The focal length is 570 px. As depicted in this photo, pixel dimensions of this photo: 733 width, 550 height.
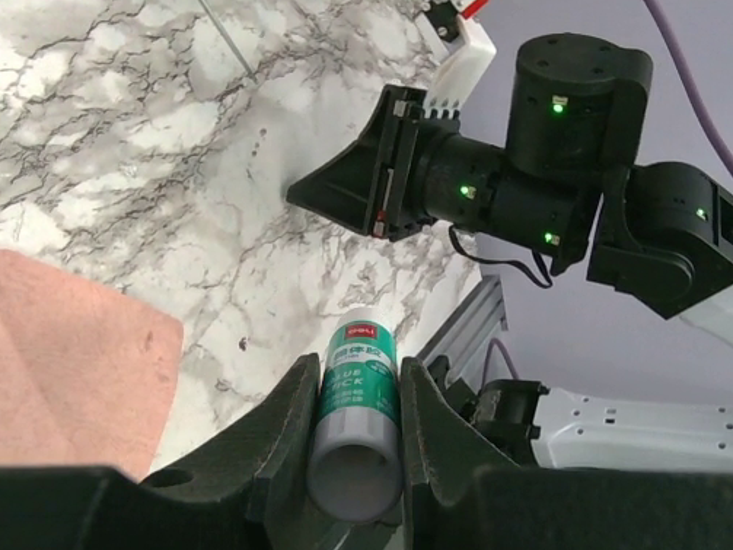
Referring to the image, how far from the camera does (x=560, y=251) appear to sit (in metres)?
0.341

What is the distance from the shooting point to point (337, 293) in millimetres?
510

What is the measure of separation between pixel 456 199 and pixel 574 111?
0.094 m

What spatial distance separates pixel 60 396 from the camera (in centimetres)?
29.3

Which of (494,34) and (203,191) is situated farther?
(494,34)

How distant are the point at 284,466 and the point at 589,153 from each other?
272mm

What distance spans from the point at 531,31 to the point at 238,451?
72.1 centimetres

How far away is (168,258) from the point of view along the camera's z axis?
35.6cm

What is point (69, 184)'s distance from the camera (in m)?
0.303

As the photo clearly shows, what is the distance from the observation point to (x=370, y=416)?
0.114 metres

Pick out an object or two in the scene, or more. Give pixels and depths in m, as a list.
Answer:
- green-labelled glue stick (359, 407): 0.117 m

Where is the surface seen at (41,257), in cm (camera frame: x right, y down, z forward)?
(-16.4, -0.9, 29.2)

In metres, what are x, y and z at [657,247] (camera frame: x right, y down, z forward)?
(0.162, -0.015, 0.311)

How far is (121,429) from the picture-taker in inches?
12.45

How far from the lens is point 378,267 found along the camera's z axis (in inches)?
22.45

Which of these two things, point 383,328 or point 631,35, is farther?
point 631,35

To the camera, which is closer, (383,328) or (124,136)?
(383,328)
